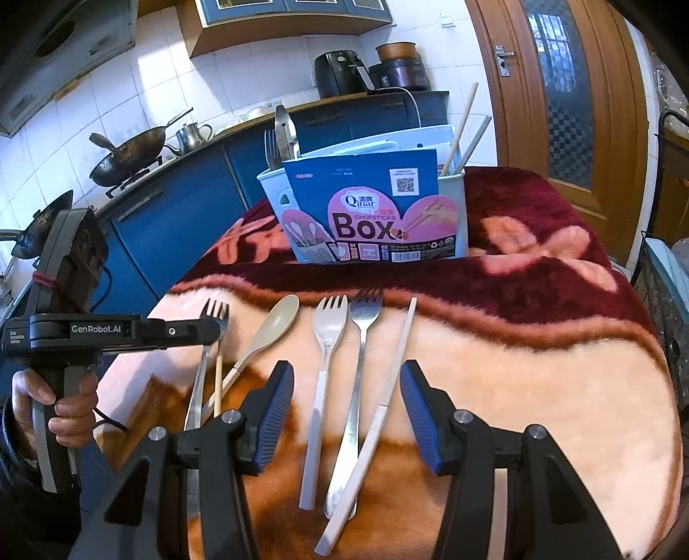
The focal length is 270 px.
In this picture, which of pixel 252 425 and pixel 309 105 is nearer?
pixel 252 425

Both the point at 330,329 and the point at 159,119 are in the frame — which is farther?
the point at 159,119

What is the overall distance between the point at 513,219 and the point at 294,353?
27.0 cm

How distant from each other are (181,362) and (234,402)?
0.092 metres

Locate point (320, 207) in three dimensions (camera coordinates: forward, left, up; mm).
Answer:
(214, 21, 78)

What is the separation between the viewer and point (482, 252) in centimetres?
24.8

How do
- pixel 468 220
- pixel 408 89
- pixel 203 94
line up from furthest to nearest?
pixel 408 89 → pixel 203 94 → pixel 468 220

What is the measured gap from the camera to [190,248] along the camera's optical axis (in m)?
0.658

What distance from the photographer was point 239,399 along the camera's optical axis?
168 mm

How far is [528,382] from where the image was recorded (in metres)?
0.122

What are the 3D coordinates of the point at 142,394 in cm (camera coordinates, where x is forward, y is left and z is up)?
(19.1, 20.0, -9.4)

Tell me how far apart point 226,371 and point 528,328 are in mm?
227

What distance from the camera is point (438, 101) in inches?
42.08

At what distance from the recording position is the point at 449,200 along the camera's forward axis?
0.185 m

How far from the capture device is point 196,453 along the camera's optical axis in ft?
0.204

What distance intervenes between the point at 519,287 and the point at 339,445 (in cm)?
17.1

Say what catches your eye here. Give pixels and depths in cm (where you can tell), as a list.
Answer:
- knife (394, 366)
- chopstick (218, 379): 17.8 cm
- beige spoon (276, 319): 21.4 cm
- light blue utensil box (370, 211): 20.2 cm
- wire rack (661, 159)
- wooden door (560, 86)

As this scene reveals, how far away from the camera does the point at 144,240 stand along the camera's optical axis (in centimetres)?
55.4
